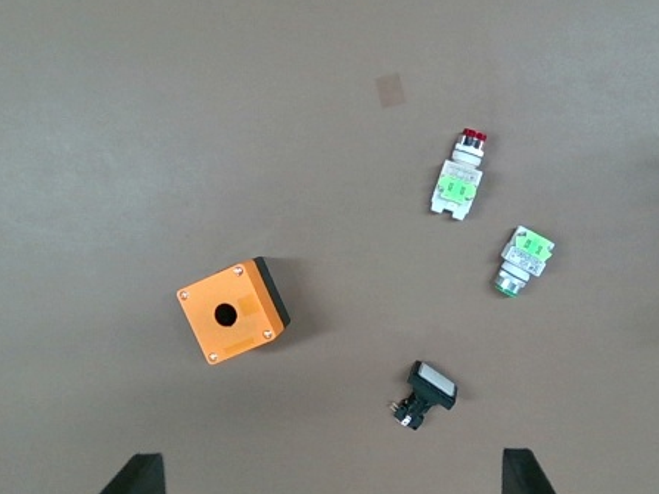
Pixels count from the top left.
how far do I still have to push forward to be even with the orange box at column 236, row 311
I need it in mm. A rough figure will do. Number only.
365
You're trying to reach the orange box. Move left or right?
left
